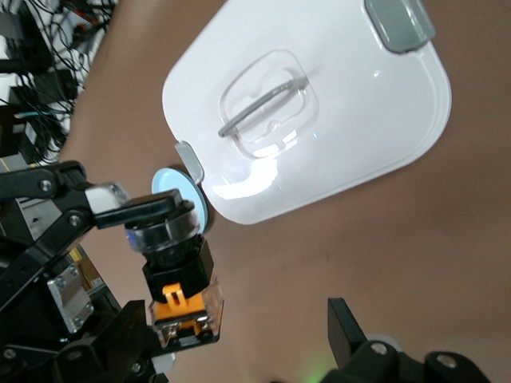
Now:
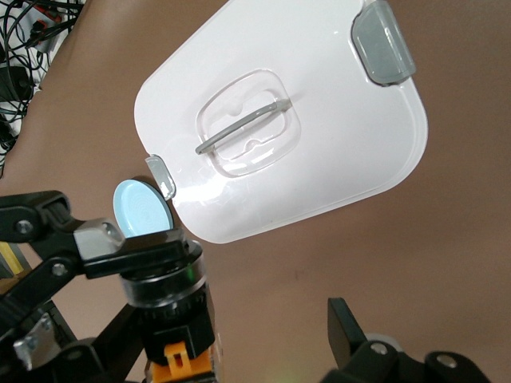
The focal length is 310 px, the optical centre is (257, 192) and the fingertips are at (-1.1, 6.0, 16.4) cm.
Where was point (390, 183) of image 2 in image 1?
[412, 155]
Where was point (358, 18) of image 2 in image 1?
out of view
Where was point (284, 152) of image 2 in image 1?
[304, 130]
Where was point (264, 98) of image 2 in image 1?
[282, 77]
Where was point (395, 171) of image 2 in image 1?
[416, 142]
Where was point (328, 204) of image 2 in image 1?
[349, 180]
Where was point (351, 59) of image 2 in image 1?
[366, 28]
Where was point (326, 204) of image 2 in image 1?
[347, 180]
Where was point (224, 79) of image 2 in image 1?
[243, 62]
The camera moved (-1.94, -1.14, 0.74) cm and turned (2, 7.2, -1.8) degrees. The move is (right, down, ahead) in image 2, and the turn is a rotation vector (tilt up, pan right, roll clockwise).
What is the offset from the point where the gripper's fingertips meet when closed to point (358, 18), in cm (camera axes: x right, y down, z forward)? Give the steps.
Match in image 1: out of view, so can't triangulate
Depth ≈ 25.8 cm
Right of the camera ≈ 8.6 cm
Down from the camera ≈ -14.7 cm
Offset = (right, down, depth) - fingertips = (8.6, -14.7, 25.8) - (-1.1, 6.0, 16.4) = (9.7, -20.7, 9.4) cm
Between the fingers? no
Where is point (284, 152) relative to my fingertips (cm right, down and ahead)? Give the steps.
Match in image 1: (304, 130)
Lens distortion: small
Without the rotation = (304, 130) rotated by (-2, -7.2, 1.8) degrees = (266, 143)
Parallax in x = 266 - 284 = -18 px
Pixels from centre = 266 - 257 = 9 px
Depth = (focal length · move right - pixels from centre · move ahead) / parallax = (310 · (-1.94) - 9 · 0.74) / (-18) = (-601.4 - 6.66) / (-18) = -608.06 / (-18) = 33.8 cm
Right of the camera = (x - centre x) · depth / focal length = (284 - 257) · 33.8 / 310 = 2.9 cm
Down from the camera = (y - centre y) · depth / focal length = (152 - 192) · 33.8 / 310 = -4.4 cm
Offset = (right, down, depth) - fingertips = (2.9, -4.4, 33.8) - (-1.1, 6.0, 16.4) = (4.0, -10.4, 17.4) cm
Between the fingers? no
